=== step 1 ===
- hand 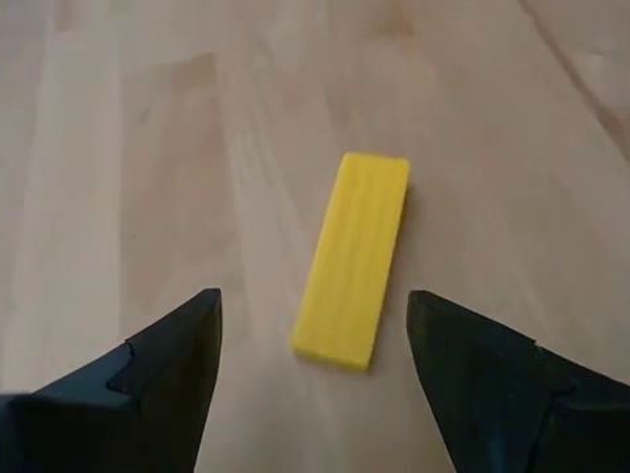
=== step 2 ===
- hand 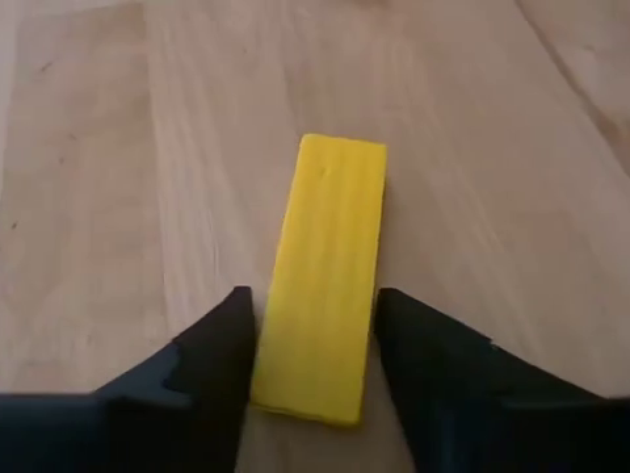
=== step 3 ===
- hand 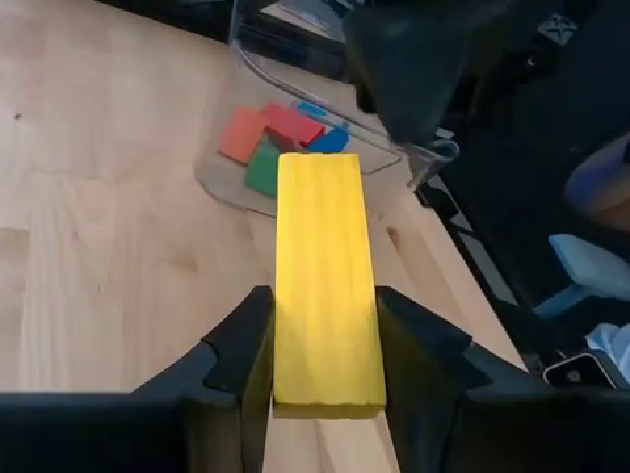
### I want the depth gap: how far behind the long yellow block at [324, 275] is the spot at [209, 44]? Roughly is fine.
350 mm

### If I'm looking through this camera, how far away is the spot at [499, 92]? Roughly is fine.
696 mm

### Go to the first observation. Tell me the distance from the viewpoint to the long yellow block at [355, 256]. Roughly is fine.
137 mm

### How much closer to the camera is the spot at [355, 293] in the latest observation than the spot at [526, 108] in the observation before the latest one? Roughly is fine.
36 mm

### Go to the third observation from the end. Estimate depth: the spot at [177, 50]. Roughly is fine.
210 mm

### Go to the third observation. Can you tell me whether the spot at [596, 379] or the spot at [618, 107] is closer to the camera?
The spot at [596, 379]

